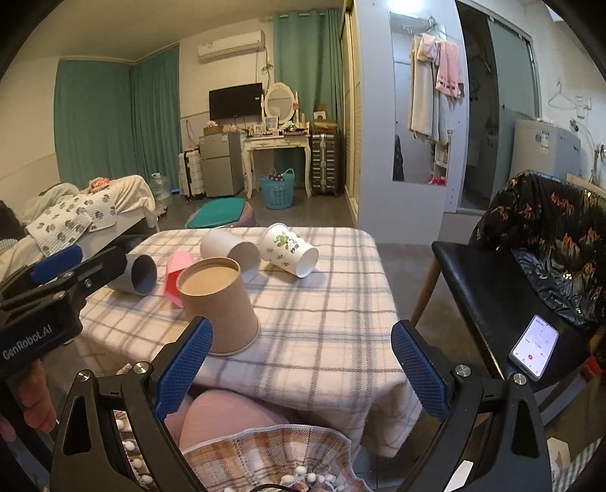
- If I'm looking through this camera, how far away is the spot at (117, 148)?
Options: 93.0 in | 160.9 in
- 93.0 in
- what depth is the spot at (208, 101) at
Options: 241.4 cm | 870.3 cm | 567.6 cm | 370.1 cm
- 241.4 cm
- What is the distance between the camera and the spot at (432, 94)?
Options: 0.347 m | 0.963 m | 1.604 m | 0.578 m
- 0.963 m
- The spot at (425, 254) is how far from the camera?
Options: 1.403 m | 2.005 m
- 1.403 m
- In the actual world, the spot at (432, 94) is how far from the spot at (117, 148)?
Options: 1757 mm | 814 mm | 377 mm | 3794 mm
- 3794 mm
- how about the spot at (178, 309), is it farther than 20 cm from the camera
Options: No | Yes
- Yes
